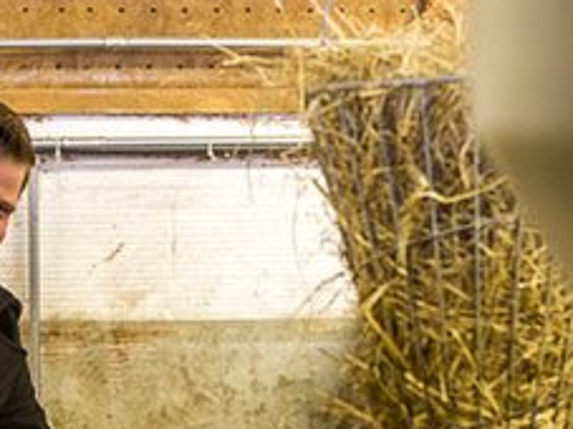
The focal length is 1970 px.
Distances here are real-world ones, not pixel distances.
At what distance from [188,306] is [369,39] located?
8.43 ft

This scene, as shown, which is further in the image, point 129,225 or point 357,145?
point 129,225

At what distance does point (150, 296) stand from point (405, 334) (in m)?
2.65

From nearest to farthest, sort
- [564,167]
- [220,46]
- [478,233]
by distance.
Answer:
[564,167] < [478,233] < [220,46]

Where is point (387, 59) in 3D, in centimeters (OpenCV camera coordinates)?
(19, -29, 369)

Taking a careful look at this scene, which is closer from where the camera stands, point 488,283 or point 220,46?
point 488,283

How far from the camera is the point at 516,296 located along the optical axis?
12.0 feet

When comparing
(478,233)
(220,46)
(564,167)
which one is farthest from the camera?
(220,46)

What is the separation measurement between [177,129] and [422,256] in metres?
2.72

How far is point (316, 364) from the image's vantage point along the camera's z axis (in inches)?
251

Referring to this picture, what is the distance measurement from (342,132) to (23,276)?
2658 millimetres

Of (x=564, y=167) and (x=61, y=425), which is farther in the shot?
(x=61, y=425)

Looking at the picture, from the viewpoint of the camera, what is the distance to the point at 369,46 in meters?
3.73

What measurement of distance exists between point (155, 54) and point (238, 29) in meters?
0.28

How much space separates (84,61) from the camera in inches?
251

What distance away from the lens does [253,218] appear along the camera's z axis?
6.35 metres

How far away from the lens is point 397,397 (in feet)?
12.4

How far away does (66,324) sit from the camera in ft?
20.3

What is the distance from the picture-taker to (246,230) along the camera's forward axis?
635cm

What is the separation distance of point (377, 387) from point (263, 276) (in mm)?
2530

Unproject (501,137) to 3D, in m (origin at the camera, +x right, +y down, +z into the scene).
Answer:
(0.08, -0.03, 0.79)

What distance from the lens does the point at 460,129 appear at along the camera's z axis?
3.63 m

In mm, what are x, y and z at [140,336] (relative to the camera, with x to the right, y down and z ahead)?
(-464, 388, 6241)
